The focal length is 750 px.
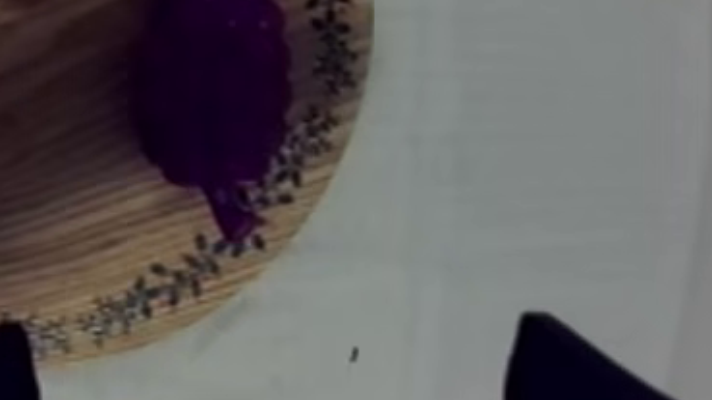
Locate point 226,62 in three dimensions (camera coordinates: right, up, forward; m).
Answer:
(-0.049, 0.052, 0.278)

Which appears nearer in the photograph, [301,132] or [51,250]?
[51,250]

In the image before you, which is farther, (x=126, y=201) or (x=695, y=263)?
(x=695, y=263)

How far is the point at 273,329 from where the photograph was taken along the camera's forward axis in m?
0.353

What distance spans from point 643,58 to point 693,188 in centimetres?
9.5

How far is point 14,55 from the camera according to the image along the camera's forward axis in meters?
0.280

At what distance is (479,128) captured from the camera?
0.373 metres

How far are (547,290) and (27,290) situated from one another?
10.76 inches

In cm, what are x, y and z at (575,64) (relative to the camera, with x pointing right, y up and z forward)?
(11.9, 7.2, 38.8)

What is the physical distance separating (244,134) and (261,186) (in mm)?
43

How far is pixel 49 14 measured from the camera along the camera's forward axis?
28.2cm

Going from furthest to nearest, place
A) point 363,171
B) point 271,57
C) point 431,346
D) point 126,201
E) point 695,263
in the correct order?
point 695,263, point 431,346, point 363,171, point 126,201, point 271,57

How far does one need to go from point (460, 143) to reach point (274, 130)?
0.114 meters

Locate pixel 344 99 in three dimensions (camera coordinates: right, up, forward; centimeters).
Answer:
(-0.5, 4.4, 33.2)

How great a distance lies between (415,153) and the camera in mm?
362

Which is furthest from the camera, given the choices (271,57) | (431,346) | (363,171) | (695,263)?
(695,263)

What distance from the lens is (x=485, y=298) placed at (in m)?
0.397

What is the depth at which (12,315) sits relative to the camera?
29.4cm

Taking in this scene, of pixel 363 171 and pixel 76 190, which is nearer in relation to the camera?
pixel 76 190

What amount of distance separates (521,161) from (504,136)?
18 millimetres

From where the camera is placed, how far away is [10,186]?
0.951ft

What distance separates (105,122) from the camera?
11.84 inches
